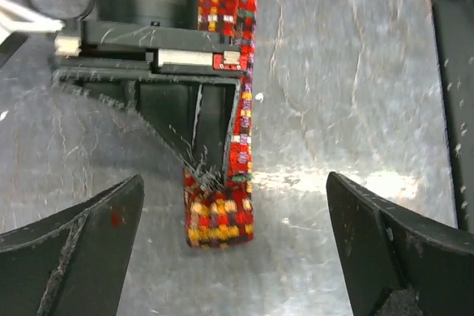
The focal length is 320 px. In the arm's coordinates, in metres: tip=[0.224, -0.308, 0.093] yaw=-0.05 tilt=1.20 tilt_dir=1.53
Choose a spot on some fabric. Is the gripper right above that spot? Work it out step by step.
Fabric: at (219, 218)
Where the gripper would land: (238, 196)
Error right in the image ≈ -0.011 m
Error up in the image ≈ -0.014 m
Image right, in the arm's axes = (cos(yaw), sin(yaw)) = (cos(-0.05), sin(-0.05)) = (0.999, -0.050)
Image up, in the arm's axes = (-sin(yaw), cos(yaw)) = (0.050, 0.999)
Move = error right × image right + error up × image up = -0.011 × (0.999, -0.050) + (-0.014) × (0.050, 0.999) = (-0.012, -0.013) m
New position = tip + move = (0.224, -0.308) + (-0.012, -0.013) = (0.212, -0.321) m
Length of the move = √((-0.012)² + (-0.013)²) = 0.018 m
Lined up (within 0.02 m)? 0.018 < 0.02, so yes
